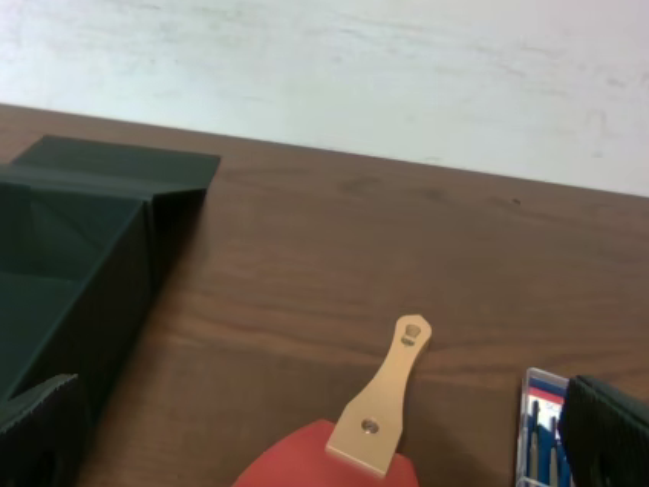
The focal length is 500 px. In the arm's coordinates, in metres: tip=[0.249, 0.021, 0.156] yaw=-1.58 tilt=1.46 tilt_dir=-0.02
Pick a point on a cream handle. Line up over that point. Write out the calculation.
Cream handle: pixel (363, 441)
Going straight down, the gripper lands: below the image
Offset right in the image ~ 0.036 m
Offset up in the image ~ 0.107 m
Image right, in the arm's axes = (cos(yaw), sin(yaw)) = (cos(-1.58), sin(-1.58)) = (-0.009, -1.000)
Image up, in the arm's axes = (-sin(yaw), cos(yaw)) = (1.000, -0.009)
Move = offset right * image right + offset up * image up = 0.036 * (-0.009, -1.000) + 0.107 * (1.000, -0.009) = (0.107, -0.037) m
Target = tip + move = (0.249, 0.021) + (0.107, -0.037) = (0.356, -0.016) m
Distance to move = sqrt(0.107**2 + (-0.037)**2) = 0.113 m
Already lined up (within 0.02 m)? 0.113 >= 0.02, so no
